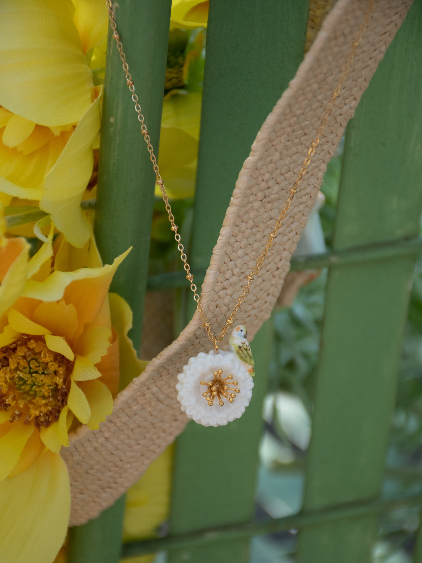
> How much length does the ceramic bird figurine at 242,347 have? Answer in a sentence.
I make the ceramic bird figurine at 242,347 about 14 millimetres.
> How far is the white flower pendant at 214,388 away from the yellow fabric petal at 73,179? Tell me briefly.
Roughly 64 millimetres.
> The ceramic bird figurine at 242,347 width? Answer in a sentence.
It measures about 5 millimetres.
